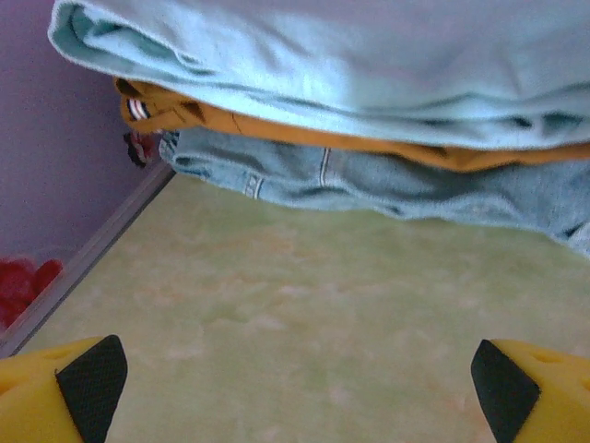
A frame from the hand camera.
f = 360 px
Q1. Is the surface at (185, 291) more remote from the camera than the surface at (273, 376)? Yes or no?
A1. Yes

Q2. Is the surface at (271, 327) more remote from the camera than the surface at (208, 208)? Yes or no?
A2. No

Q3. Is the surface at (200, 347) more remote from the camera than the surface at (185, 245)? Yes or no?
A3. No

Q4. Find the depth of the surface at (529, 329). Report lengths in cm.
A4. 18.0

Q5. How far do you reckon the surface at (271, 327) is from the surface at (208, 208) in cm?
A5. 12.0

